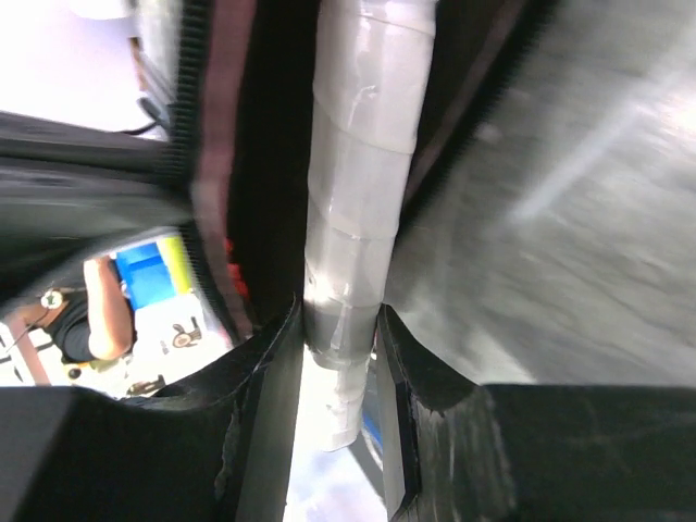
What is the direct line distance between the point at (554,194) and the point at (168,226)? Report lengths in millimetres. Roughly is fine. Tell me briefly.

I get 95 mm.

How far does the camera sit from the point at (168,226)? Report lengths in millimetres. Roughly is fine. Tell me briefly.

I'd estimate 96 mm.

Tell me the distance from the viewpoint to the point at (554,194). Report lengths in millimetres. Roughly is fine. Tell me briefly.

Maybe 109 mm.

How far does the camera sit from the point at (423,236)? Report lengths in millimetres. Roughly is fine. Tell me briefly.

The point at (423,236) sits about 162 mm away.

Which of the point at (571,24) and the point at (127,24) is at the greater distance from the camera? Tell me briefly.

It's the point at (127,24).

